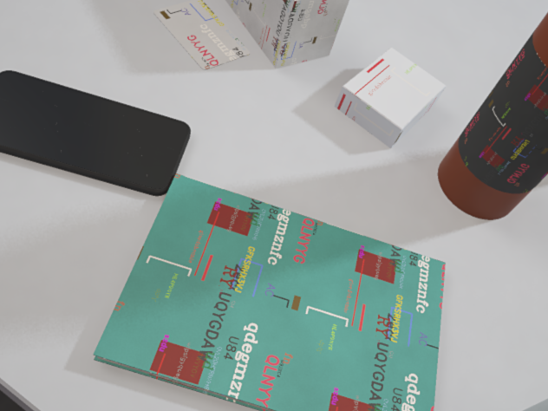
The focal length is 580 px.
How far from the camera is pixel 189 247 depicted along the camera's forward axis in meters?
0.407

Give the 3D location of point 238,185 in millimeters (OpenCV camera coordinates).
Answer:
(-28, -16, 459)

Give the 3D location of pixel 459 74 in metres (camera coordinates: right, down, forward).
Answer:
(0.194, -0.138, 0.600)

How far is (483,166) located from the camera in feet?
1.486

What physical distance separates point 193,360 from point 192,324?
0.024 meters

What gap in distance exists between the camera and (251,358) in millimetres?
370

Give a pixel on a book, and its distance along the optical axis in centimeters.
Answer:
(283, 317), 39.1 centimeters

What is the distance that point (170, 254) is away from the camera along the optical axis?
1.315ft

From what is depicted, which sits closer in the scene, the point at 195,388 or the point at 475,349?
the point at 195,388

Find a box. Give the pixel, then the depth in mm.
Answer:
[389, 96], 516 mm

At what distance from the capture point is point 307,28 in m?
0.520

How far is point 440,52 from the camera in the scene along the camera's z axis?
61.5 cm

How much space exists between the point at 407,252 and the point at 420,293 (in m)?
0.035

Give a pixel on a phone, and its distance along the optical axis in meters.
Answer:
[77,133], 0.445 meters

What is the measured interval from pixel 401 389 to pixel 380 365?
21 mm

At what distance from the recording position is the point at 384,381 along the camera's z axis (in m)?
0.380

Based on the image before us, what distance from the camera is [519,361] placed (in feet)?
1.382

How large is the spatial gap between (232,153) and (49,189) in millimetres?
143
